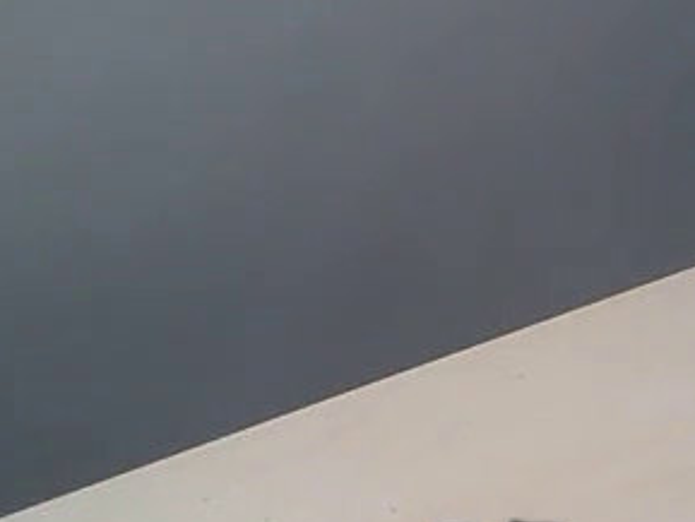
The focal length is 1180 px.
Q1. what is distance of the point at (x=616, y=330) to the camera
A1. Approximately 0.646 m.

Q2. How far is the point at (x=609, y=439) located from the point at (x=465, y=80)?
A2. approx 0.395 m

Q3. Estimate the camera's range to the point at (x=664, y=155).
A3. Estimated at 0.906 m.

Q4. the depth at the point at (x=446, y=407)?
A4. Roughly 0.636 m.

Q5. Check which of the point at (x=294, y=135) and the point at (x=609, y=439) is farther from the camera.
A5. The point at (x=294, y=135) is the farther one.

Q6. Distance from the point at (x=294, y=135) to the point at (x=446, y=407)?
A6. I get 0.314 m.

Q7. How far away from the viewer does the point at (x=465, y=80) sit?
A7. The camera is 0.877 m from the point at (x=465, y=80).

